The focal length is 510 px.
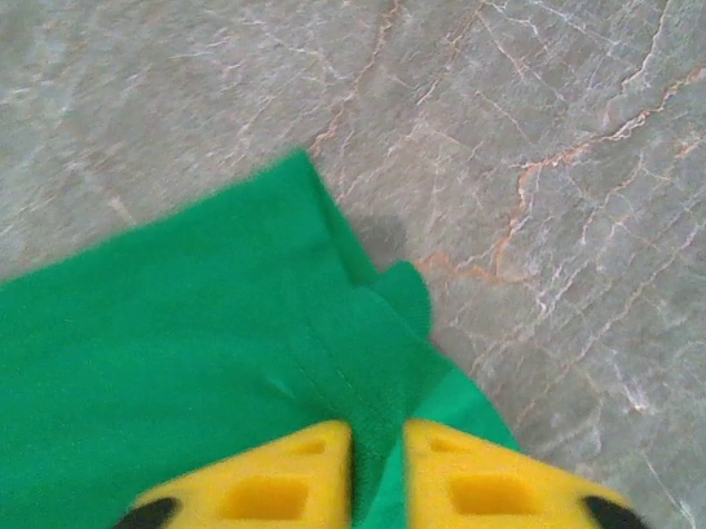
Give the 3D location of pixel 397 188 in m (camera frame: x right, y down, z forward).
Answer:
(0.014, -0.024, 0.157)

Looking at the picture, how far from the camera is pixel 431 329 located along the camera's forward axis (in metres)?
0.157

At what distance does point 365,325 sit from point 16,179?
0.116 metres

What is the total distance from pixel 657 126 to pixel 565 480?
134mm

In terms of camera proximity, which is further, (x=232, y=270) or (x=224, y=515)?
(x=232, y=270)

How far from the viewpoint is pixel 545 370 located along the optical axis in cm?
15.8

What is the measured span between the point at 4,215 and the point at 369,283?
4.47 inches

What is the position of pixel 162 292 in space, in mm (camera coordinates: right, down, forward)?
(-57, 8, 153)

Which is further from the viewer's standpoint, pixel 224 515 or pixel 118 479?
pixel 118 479

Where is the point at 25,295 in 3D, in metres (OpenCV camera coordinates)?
(-0.099, 0.009, 0.156)

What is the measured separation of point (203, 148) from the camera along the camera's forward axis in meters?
0.157

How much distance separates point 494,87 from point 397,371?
0.093 m

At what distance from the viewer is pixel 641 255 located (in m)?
0.157

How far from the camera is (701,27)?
155 millimetres

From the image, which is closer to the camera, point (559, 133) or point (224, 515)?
point (224, 515)

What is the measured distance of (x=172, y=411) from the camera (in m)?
0.154

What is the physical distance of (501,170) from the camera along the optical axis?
6.16 inches

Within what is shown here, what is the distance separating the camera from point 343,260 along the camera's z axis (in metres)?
0.152

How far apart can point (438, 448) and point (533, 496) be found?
0.017 m

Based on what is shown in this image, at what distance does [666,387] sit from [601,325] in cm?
2.9

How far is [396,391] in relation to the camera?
14.5cm
